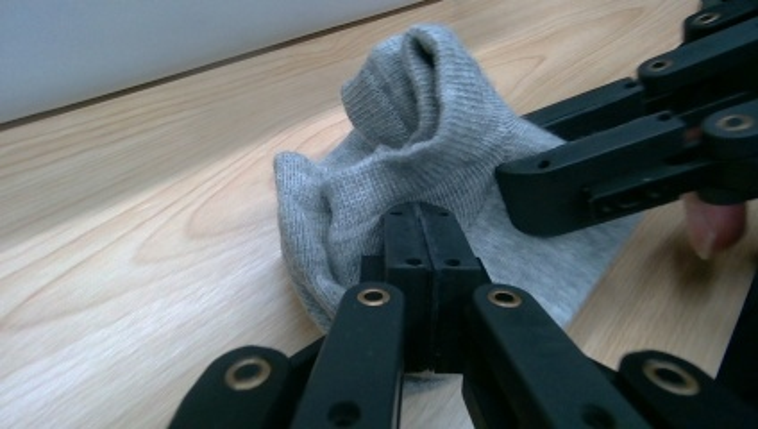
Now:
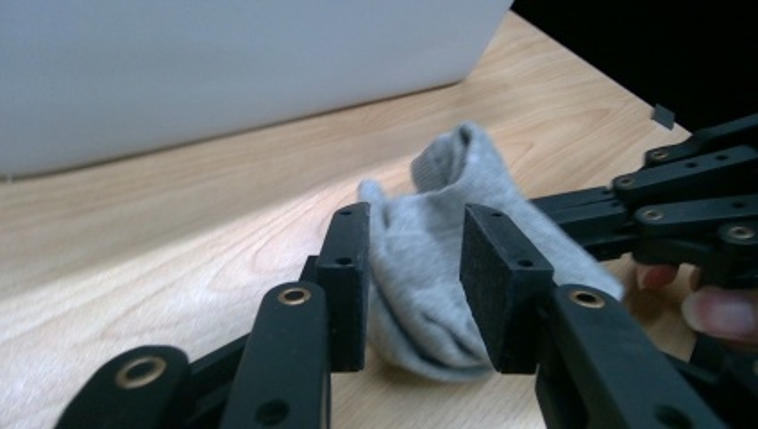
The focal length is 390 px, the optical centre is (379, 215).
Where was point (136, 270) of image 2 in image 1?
[45, 247]
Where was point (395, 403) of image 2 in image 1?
hidden
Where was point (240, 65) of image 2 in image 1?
out of view
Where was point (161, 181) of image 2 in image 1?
[81, 141]
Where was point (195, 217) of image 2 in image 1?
[121, 178]
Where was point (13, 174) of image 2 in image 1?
out of view
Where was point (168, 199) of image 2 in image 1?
[89, 160]
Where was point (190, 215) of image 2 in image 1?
[114, 177]
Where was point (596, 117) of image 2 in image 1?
[626, 18]
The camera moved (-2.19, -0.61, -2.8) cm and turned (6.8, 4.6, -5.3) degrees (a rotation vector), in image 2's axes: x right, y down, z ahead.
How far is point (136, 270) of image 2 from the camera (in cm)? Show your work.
In image 1: (45, 247)
Lens distortion: small
With the camera's turn undone = (45, 247) rotated by (-6.8, -4.6, 5.3) degrees = (-22, 263)
Disparity in x = -22 - 136 = -158 px
Pixels from centre = -22 - 379 = -401 px
Depth = (focal length * move right - pixels from centre * move ahead) / disparity = (390 * (-2.19) - (-401) * (-2.8)) / (-158) = (-854.1 - 1122.8) / (-158) = -1976.9 / (-158) = 12.5 cm
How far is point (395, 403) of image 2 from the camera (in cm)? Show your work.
In image 1: hidden, so can't triangulate
Depth ~ 12.3 cm
